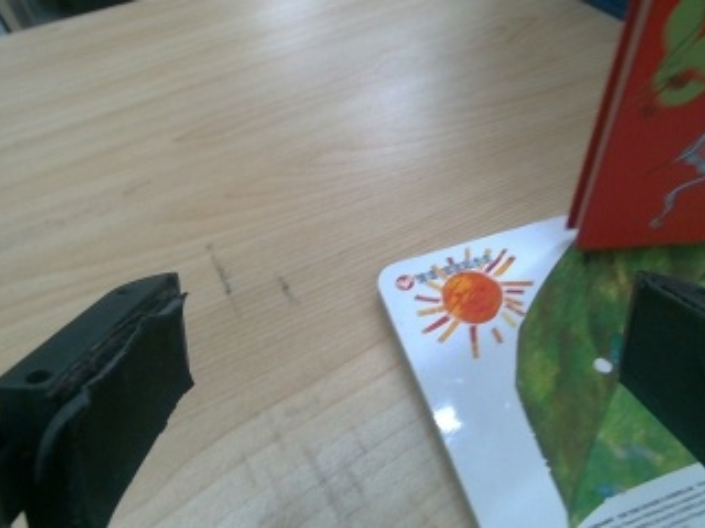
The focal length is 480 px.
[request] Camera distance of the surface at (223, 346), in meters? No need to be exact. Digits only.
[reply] 0.18
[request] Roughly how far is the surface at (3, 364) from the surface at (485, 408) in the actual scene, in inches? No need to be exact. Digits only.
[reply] 7
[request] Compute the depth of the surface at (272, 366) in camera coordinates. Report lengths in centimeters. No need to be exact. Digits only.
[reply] 17
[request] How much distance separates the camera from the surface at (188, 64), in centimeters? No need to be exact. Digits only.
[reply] 30
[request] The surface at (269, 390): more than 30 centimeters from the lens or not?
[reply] no
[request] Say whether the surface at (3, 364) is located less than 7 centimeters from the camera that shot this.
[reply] no
